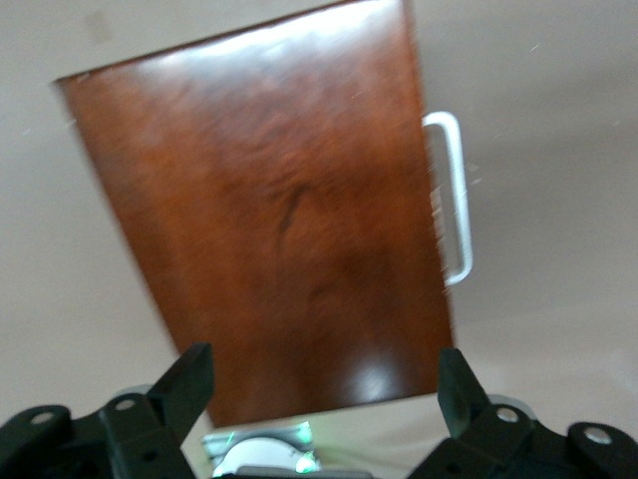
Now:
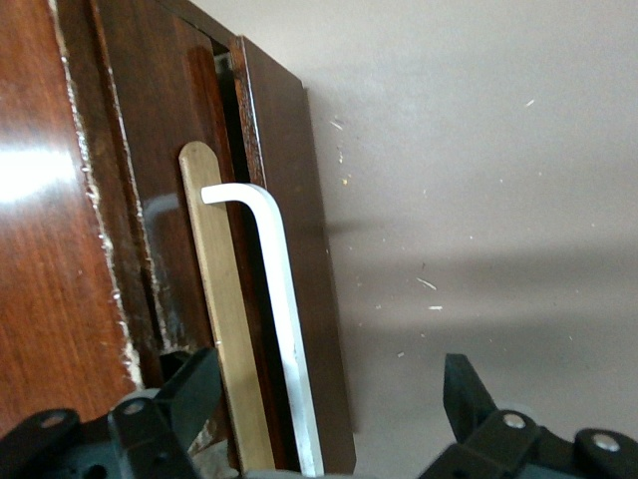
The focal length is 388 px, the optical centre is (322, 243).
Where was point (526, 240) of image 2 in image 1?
[531, 133]
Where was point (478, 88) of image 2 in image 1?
[506, 38]
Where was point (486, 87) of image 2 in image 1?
[511, 37]
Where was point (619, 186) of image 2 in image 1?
[581, 95]
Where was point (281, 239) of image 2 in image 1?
[460, 139]
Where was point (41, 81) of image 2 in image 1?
[404, 71]
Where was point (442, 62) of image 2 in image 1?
[485, 20]
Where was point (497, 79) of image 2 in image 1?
[518, 31]
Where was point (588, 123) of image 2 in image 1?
[567, 58]
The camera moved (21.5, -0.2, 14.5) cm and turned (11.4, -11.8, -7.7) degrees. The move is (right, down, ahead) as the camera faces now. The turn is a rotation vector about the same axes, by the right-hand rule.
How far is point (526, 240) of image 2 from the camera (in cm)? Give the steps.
In image 1: (531, 133)
Lens distortion: small
With the camera's turn undone = (531, 133) rotated by (-11.4, 11.8, 7.7) degrees = (649, 240)
Shift in x = 649 - 526 = 123 px
Pixels from centre = 649 - 322 = 327 px
Depth = (focal length · move right - pixels from centre · move ahead) / shift = (388 · 21.5 - 327 · 14.5) / 123 = (8342 - 4741.5) / 123 = 3600.5 / 123 = 29.3 cm
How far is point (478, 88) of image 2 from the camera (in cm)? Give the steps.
In image 1: (506, 38)
Lens distortion: small
With the camera's turn undone = (506, 38) rotated by (-11.4, 11.8, 7.7) degrees = (619, 141)
Shift in x = 619 - 478 = 141 px
Pixels from centre = 619 - 322 = 297 px
Depth = (focal length · move right - pixels from centre · move ahead) / shift = (388 · 21.5 - 297 · 14.5) / 141 = (8342 - 4306.5) / 141 = 4035.5 / 141 = 28.6 cm
